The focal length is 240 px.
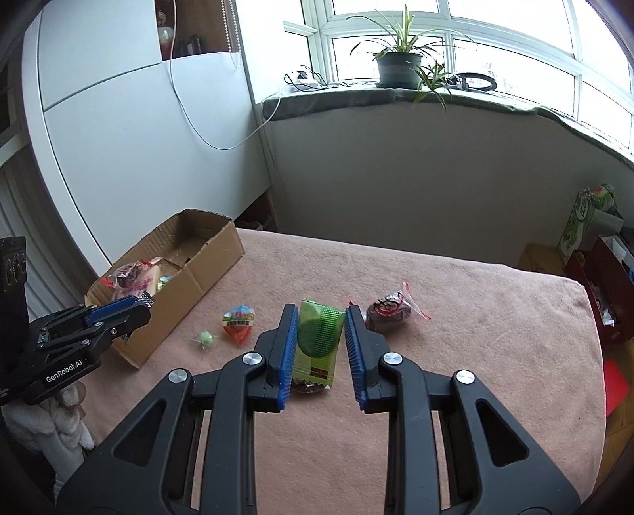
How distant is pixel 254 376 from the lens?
7.2cm

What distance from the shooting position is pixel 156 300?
0.243 meters

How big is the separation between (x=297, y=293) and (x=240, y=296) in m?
0.079

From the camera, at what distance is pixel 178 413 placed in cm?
4.8

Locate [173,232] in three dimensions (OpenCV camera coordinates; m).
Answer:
(-0.280, -0.035, 0.412)

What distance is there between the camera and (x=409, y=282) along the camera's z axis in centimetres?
29.2

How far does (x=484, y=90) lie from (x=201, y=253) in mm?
1311

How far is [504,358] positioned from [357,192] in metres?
0.665

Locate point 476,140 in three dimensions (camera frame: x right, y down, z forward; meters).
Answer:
(0.432, -0.302, 0.516)

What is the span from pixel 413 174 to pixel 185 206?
25.07 inches

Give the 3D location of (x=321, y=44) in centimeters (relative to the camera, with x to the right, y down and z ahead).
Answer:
(2.0, -117.5, 102.9)

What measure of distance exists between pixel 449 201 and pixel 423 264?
468 millimetres

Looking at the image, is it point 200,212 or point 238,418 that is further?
point 200,212

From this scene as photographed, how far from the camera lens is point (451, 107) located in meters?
0.493

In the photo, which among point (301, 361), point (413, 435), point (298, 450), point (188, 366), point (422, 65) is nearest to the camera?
point (413, 435)

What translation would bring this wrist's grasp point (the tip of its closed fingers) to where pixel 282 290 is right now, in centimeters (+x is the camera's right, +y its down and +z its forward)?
(-4.7, 1.6, 18.3)

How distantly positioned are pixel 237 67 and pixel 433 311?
2.698 ft

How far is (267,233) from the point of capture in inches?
16.43

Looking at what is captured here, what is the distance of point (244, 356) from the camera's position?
0.079 m

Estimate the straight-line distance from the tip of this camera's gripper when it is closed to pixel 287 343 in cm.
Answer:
4.2

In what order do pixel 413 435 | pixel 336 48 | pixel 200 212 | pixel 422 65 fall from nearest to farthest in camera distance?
1. pixel 413 435
2. pixel 200 212
3. pixel 422 65
4. pixel 336 48

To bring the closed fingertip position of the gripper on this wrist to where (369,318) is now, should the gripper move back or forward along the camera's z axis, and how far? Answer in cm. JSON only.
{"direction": "forward", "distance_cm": 10.7}

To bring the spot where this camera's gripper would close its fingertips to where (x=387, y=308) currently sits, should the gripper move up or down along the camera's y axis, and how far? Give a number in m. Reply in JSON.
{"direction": "down", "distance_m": 0.021}

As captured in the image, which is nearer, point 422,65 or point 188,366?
point 188,366

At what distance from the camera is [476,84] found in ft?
2.504

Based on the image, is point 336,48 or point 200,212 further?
point 336,48

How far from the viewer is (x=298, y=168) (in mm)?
799
